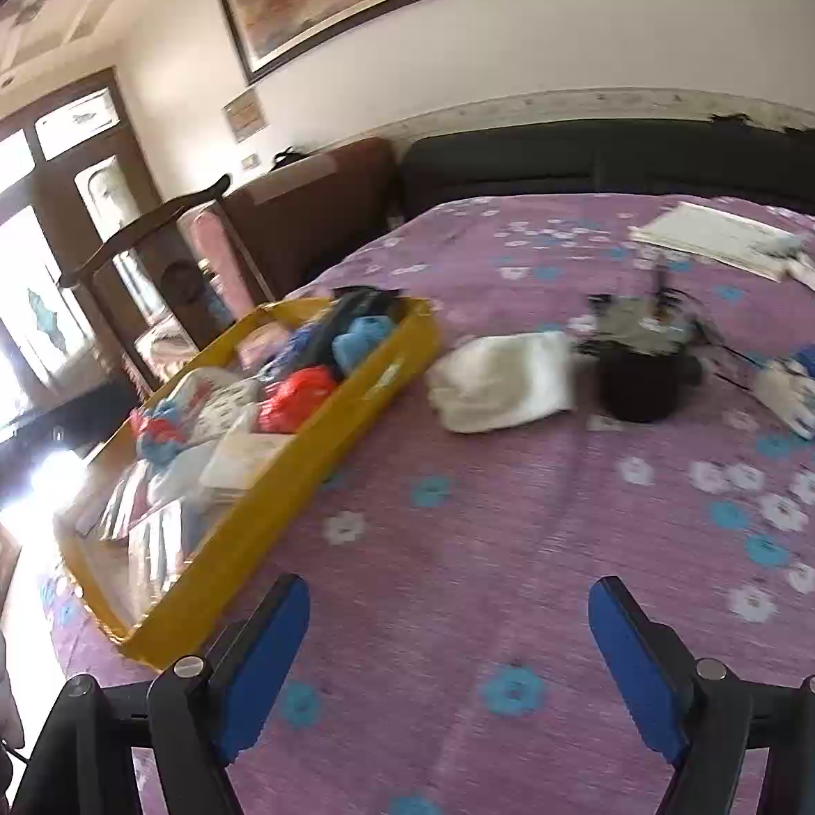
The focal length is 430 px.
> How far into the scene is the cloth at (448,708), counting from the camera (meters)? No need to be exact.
0.15m
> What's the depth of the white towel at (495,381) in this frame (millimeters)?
254mm
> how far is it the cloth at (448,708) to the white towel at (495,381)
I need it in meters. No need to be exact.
0.18m
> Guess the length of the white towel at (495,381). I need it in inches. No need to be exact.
4in
